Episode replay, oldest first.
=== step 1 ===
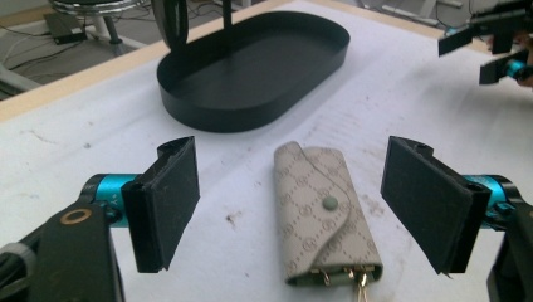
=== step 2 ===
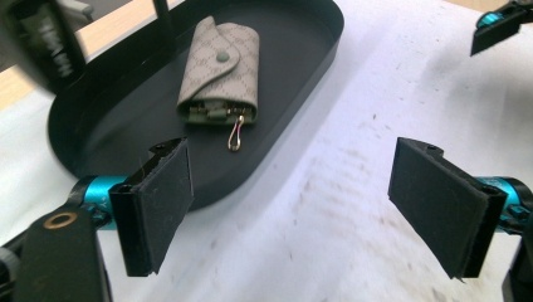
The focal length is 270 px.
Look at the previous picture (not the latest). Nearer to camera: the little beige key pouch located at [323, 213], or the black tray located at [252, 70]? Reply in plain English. The little beige key pouch.
